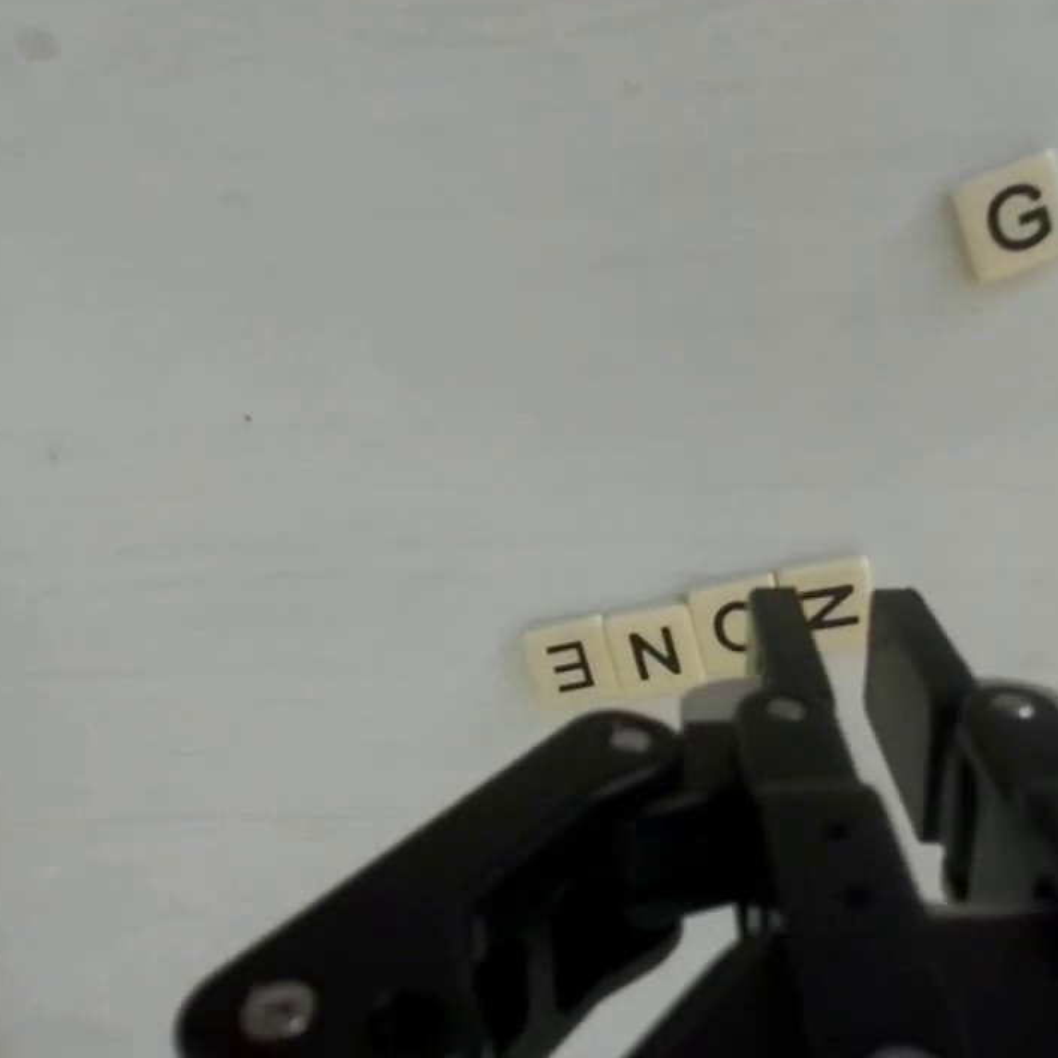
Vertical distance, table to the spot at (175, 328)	0.000m.
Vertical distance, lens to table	0.217m.
